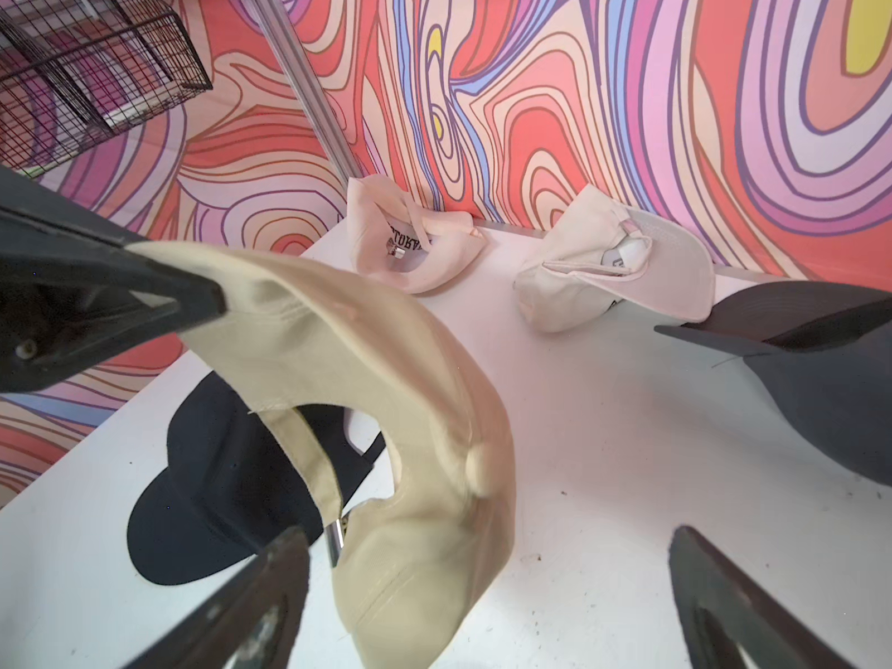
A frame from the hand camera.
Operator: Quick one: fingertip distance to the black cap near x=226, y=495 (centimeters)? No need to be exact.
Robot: Close to 32 centimetres.
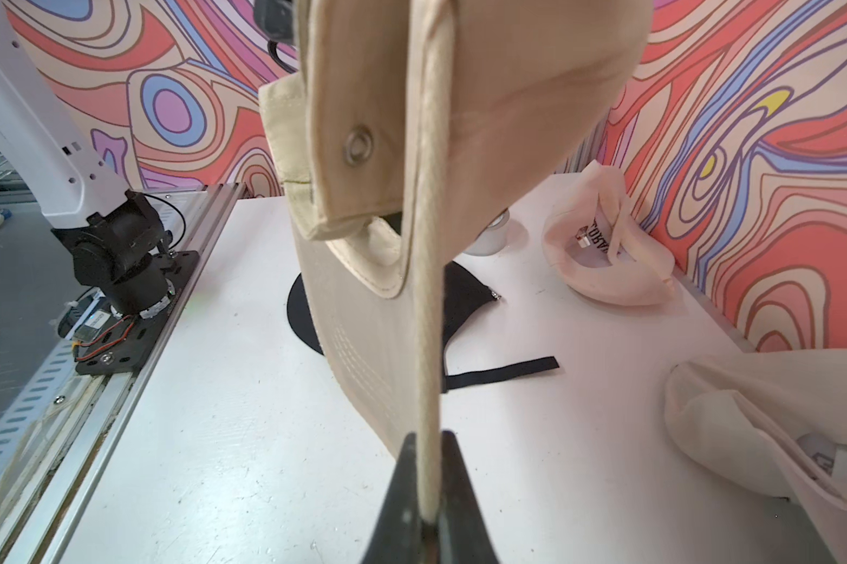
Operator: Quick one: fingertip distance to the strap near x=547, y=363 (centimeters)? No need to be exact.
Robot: Close to 36 centimetres.
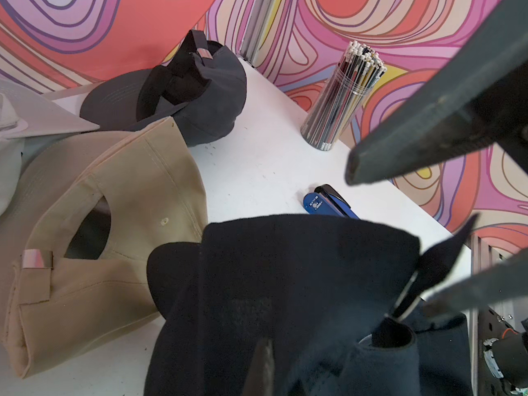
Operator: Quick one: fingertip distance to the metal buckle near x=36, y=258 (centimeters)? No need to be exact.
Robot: Close to 21 centimetres.
